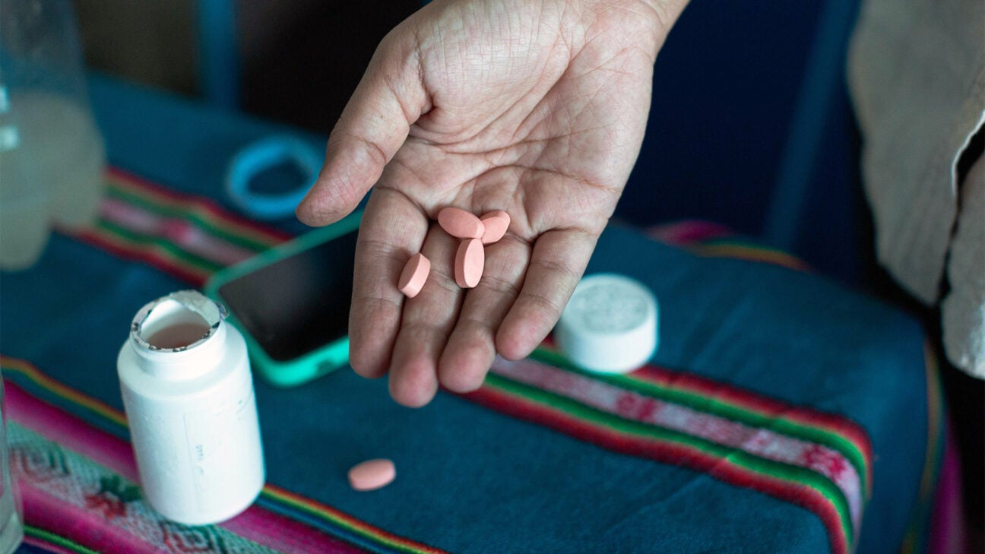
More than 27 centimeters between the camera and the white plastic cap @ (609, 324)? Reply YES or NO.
YES

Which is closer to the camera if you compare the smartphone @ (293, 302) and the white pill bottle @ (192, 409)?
The white pill bottle

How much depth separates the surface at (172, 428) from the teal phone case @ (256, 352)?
11.3 centimeters

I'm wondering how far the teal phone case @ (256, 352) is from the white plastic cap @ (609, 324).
17.5 centimeters

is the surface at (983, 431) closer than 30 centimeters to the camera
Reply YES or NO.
NO

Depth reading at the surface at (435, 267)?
58.9 centimeters

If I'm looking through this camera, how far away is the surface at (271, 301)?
64.6 centimeters

